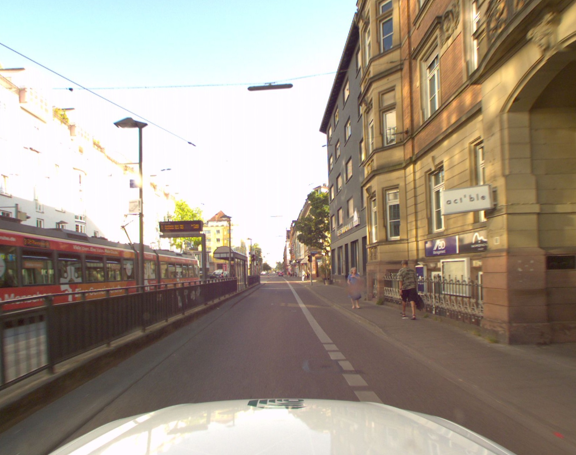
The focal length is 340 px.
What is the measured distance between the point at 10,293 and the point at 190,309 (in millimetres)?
5361

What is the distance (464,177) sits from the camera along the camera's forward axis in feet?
33.5

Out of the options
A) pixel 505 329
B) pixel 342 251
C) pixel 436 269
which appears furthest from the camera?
pixel 342 251

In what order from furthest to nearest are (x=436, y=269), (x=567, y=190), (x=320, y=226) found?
(x=320, y=226) → (x=436, y=269) → (x=567, y=190)

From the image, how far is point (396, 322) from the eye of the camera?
9353 mm

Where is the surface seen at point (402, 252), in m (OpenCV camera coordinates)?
(4.61, 1.02, 14.02)

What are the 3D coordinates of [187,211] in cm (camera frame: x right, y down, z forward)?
(-1835, -271, 6234)

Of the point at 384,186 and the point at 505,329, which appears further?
the point at 384,186

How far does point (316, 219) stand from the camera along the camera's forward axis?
142 ft

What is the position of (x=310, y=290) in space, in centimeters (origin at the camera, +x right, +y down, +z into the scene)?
(170, 484, 2628)

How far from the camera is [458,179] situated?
34.7 feet

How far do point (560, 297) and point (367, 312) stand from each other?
17.8ft

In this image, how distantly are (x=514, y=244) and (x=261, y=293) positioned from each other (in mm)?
19004

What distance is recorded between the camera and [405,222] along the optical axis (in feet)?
46.1

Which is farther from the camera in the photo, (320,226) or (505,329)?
(320,226)

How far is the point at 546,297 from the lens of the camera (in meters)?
6.88

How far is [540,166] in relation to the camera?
7.34 meters

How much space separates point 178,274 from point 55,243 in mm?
14863

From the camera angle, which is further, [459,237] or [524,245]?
[459,237]

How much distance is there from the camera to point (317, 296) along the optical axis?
20449 millimetres

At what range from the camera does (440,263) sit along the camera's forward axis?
1141cm

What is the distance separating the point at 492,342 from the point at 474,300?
136cm

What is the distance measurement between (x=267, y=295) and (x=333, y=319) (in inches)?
470
